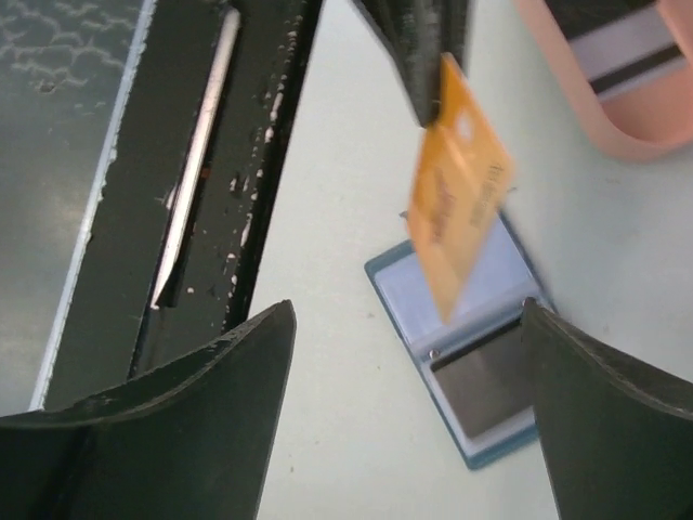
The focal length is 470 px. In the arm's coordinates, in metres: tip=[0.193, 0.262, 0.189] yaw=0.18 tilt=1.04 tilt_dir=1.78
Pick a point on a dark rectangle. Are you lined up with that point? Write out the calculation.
Dark rectangle: pixel (482, 376)
Spot straight below the gripper: (421, 320)
Offset right in the image: about 0.039 m
Offset up in the image: about -0.037 m
Image right, in the arm's axes = (cos(yaw), sin(yaw)) = (cos(0.18), sin(0.18)) = (0.984, 0.179)
Image up, in the arm's axes = (-sin(yaw), cos(yaw)) = (-0.179, 0.984)
Move = offset right * image right + offset up * image up = 0.039 * (0.984, 0.179) + (-0.037) * (-0.179, 0.984) = (0.045, -0.029) m
Target = tip + move = (0.193, 0.262) + (0.045, -0.029) = (0.238, 0.233) m
Length of the move = sqrt(0.045^2 + (-0.029)^2) = 0.054 m
Lined up (within 0.02 m)? 0.054 >= 0.02, so no
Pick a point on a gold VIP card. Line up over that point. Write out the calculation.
Gold VIP card: pixel (462, 178)
Spot straight below the gripper: (421, 320)
Offset right in the image: about 0.019 m
Offset up in the image: about 0.040 m
Image right, in the arm's axes = (cos(yaw), sin(yaw)) = (cos(0.18), sin(0.18)) = (0.984, 0.179)
Image up, in the arm's axes = (-sin(yaw), cos(yaw)) = (-0.179, 0.984)
Move = offset right * image right + offset up * image up = 0.019 * (0.984, 0.179) + 0.040 * (-0.179, 0.984) = (0.012, 0.043) m
Target = tip + move = (0.193, 0.262) + (0.012, 0.043) = (0.205, 0.305) m
Length of the move = sqrt(0.012^2 + 0.043^2) = 0.045 m
Lined up to begin with (within 0.02 m)? 0.045 >= 0.02, so no
